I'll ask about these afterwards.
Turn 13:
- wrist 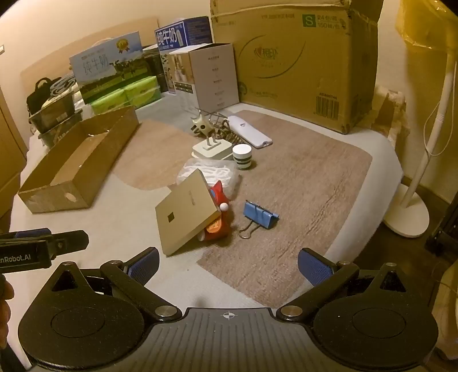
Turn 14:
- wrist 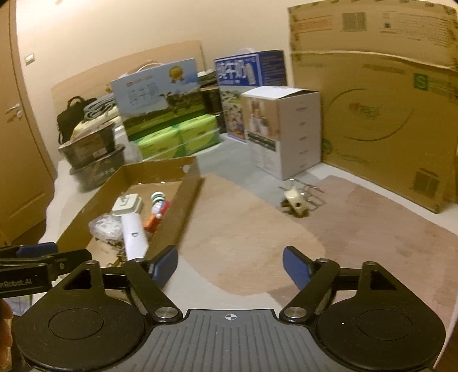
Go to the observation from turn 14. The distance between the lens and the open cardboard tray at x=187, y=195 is 431 millimetres.
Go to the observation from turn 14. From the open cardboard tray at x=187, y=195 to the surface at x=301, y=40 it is 433 millimetres.
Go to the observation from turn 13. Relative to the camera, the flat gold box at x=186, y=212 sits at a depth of 257 millimetres.
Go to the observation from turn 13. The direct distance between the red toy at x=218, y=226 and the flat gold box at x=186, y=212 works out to 48 millimetres.
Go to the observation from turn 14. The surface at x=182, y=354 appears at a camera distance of 40 millimetres.
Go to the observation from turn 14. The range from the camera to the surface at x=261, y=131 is 463 millimetres.
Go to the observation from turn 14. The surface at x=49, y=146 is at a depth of 1286 millimetres.
